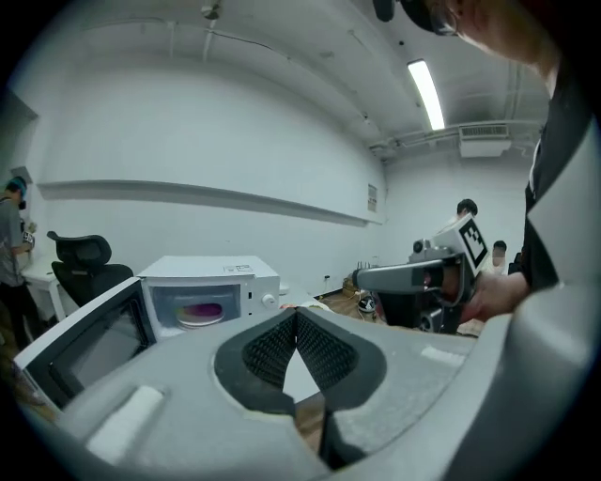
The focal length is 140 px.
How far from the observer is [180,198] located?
3.541 ft

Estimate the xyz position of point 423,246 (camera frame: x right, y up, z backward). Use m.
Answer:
(0.187, -0.011, -0.170)

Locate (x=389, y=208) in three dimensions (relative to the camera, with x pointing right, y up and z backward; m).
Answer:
(2.278, 0.780, -3.142)

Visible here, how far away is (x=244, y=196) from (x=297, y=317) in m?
1.533

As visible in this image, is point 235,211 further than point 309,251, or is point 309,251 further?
point 309,251

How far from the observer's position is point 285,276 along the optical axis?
6.079 feet

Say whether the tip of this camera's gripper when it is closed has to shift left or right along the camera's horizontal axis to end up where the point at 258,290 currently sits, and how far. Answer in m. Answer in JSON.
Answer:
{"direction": "left", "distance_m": 0.131}

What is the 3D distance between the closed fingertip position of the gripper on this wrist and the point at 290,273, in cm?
183.8

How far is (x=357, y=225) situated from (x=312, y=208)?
122.0 cm

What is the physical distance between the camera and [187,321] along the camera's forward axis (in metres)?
0.394

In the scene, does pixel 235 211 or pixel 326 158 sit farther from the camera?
pixel 326 158

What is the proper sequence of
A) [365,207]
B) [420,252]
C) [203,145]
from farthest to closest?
[365,207] → [203,145] → [420,252]

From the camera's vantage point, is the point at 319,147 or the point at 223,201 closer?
the point at 223,201

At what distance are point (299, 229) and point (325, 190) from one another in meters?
0.697

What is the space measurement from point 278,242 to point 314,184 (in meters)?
0.909

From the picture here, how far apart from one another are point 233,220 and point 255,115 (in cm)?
121.1

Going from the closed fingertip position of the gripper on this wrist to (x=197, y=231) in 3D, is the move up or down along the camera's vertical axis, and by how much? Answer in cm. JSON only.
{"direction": "up", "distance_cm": 12.8}

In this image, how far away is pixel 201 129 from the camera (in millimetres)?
980

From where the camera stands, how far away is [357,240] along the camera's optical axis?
2725 millimetres

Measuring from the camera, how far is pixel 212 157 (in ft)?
3.609

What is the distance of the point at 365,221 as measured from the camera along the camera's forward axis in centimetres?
283.5

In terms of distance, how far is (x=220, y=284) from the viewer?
0.386 metres

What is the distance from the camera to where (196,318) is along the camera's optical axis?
42.3cm

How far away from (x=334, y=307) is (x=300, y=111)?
3027 mm

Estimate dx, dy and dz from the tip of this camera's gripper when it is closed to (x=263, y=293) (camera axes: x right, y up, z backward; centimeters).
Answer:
(-11.8, -12.0, -31.8)

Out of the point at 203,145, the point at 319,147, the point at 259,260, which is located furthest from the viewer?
the point at 319,147

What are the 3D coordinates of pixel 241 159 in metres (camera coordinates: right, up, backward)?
(-0.562, 0.804, -1.259)
